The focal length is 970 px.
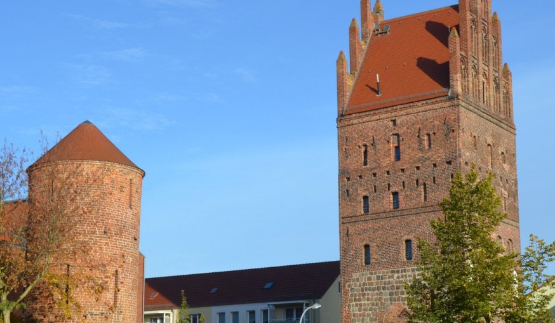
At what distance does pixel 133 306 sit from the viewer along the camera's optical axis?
46.7 metres

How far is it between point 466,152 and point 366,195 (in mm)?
5869

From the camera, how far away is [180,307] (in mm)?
77512

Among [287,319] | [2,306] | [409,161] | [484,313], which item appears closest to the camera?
[484,313]

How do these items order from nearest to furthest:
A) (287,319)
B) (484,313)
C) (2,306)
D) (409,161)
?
(484,313) < (2,306) < (409,161) < (287,319)

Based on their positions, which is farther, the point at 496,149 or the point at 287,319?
the point at 287,319

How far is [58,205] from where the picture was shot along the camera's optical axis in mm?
41356

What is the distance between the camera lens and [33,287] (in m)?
42.7

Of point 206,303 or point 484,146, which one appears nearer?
point 484,146

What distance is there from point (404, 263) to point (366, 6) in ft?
53.6

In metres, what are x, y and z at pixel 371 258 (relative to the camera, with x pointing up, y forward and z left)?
(-5.08, 50.64, -4.93)

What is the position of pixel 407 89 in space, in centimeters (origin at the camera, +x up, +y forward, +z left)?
(388, 5200, -699)

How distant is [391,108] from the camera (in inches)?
2035

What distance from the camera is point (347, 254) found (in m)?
51.6

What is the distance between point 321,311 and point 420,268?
35911 mm

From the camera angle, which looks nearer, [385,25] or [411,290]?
[411,290]

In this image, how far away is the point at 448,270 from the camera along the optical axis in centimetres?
3208

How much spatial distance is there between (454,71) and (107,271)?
20138 millimetres

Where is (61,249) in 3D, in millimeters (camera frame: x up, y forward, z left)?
(-3613, 40466, 8883)

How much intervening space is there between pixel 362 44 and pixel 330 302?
2152cm

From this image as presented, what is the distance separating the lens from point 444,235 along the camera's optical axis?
107 ft

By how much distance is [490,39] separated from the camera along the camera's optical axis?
54.3 m

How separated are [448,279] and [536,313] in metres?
3.07
